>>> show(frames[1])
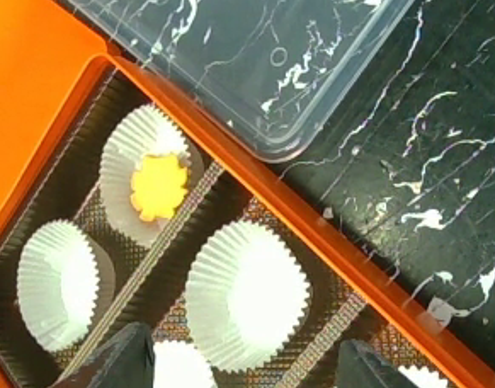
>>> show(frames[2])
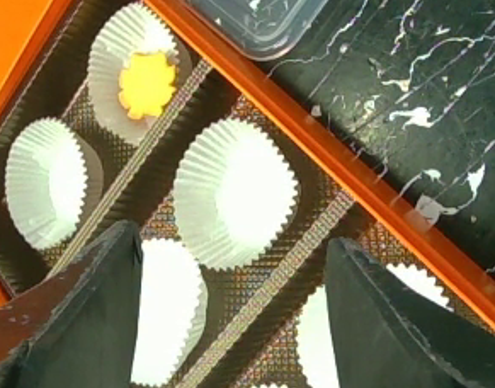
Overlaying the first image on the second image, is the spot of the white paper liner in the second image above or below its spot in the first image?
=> Above.
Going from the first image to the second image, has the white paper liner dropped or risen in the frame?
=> Risen.
